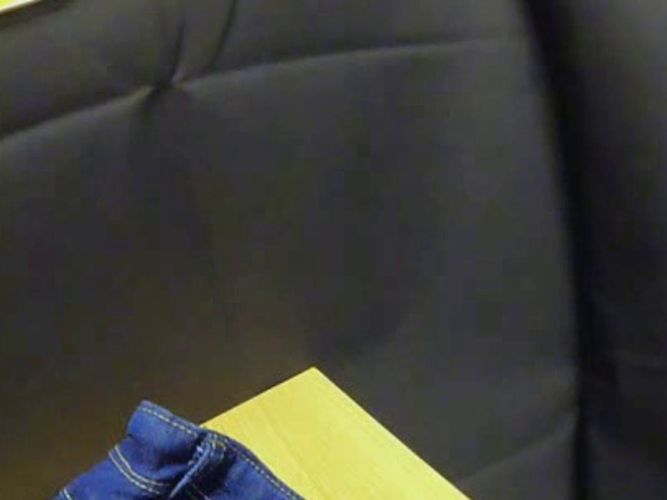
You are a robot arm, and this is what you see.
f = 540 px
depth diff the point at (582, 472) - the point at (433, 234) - 0.121 m
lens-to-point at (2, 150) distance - 0.213 m
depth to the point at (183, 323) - 0.281 m
